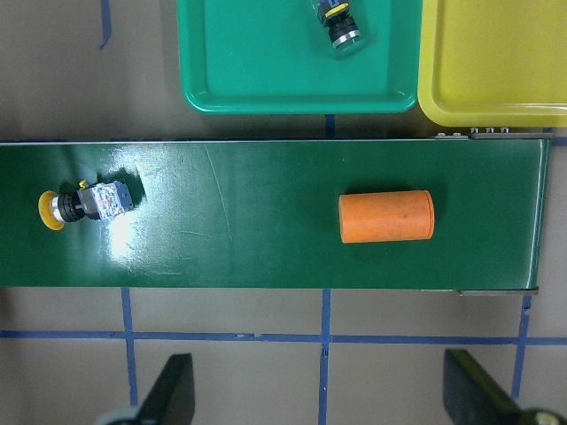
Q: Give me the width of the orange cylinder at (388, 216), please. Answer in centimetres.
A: Around 4.5 centimetres across.
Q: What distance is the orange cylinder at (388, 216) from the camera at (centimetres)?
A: The depth is 37.7 centimetres.
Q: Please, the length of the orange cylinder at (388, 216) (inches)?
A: It's about 3.4 inches long.
